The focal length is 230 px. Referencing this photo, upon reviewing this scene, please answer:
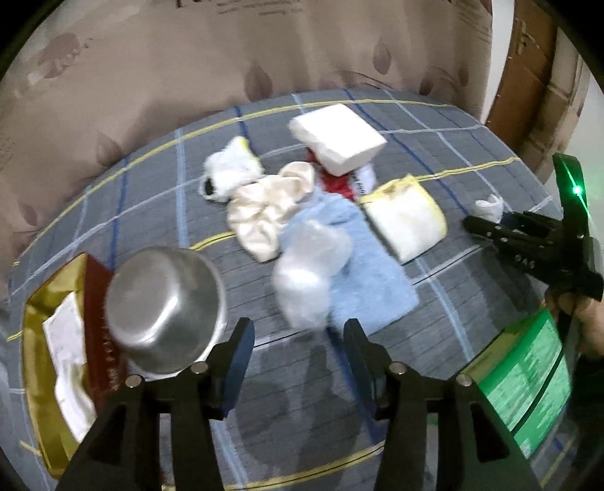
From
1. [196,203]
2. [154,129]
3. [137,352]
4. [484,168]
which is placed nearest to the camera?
[137,352]

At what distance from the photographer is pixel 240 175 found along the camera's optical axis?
0.22 m

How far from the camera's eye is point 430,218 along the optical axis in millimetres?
187

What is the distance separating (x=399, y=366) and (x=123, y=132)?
0.45 metres

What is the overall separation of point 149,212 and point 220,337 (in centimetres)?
18.8

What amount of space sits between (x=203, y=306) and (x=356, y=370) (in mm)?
126

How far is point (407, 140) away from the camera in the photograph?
292 millimetres

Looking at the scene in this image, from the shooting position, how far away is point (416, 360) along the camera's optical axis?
0.491 ft

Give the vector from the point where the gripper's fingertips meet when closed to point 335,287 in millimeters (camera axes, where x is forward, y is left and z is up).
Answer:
(21, -25, 17)

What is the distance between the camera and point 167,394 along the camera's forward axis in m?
0.07

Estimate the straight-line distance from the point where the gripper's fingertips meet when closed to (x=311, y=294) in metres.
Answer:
0.02

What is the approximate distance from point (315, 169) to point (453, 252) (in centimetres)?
16.5

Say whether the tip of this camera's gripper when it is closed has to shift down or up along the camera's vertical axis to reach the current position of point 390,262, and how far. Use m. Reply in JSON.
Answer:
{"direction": "up", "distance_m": 0.033}

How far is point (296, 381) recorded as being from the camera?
0.15 meters

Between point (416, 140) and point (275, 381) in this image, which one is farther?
point (416, 140)

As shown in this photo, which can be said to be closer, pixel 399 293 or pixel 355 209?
pixel 399 293

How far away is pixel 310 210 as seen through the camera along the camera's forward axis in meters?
0.18

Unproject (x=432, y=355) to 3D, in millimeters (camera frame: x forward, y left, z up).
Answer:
(150, -106, -75)

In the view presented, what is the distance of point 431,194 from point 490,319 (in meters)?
0.16

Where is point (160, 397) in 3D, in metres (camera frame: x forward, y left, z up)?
(0.063, 0.050, -0.050)

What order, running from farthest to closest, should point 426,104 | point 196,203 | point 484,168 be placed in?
1. point 426,104
2. point 484,168
3. point 196,203

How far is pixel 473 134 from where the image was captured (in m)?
0.32

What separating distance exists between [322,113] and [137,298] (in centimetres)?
23.8

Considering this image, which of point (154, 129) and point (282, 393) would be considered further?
point (154, 129)

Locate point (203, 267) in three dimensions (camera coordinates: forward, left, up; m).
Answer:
(0.193, 0.083, -0.006)

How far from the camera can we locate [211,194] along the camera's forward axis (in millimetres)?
235

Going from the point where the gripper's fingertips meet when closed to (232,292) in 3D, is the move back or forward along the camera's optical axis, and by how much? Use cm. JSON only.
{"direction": "forward", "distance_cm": 5.9}
